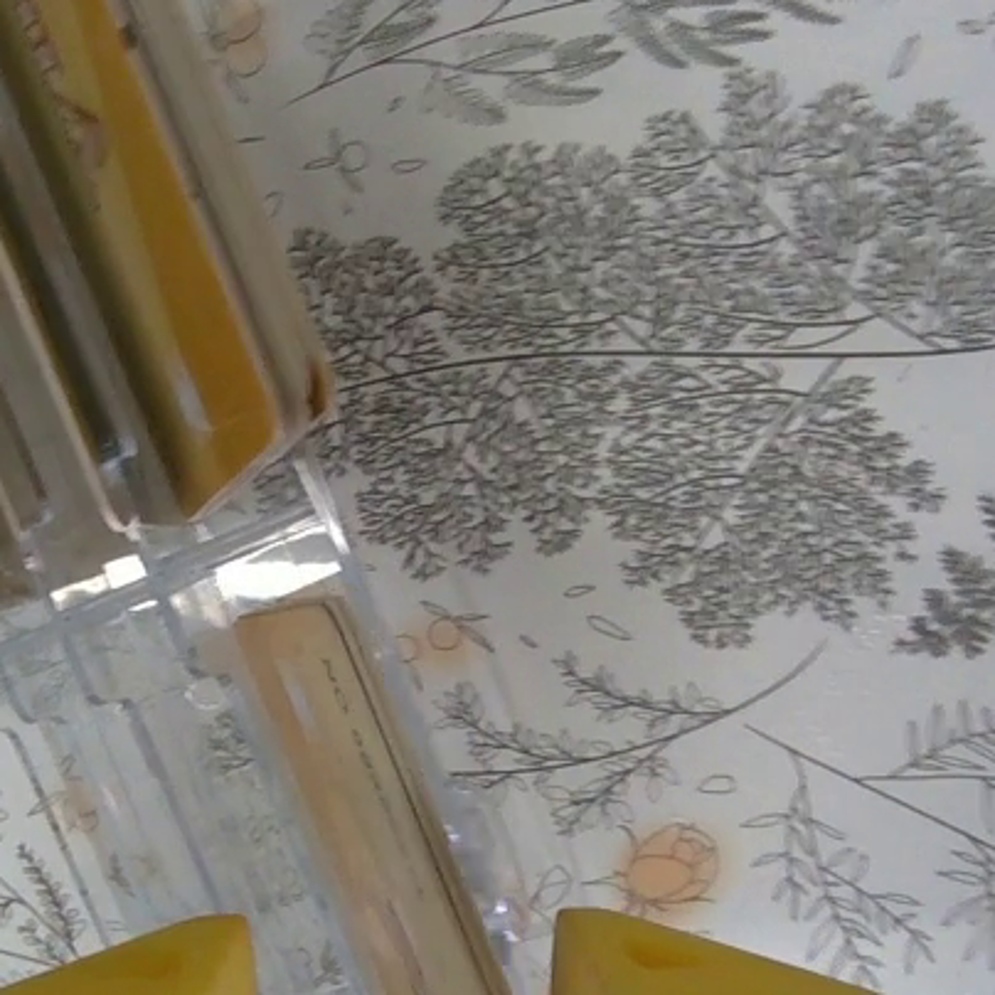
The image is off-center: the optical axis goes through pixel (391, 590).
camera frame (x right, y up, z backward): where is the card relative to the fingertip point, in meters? -0.006, -0.023, -0.112
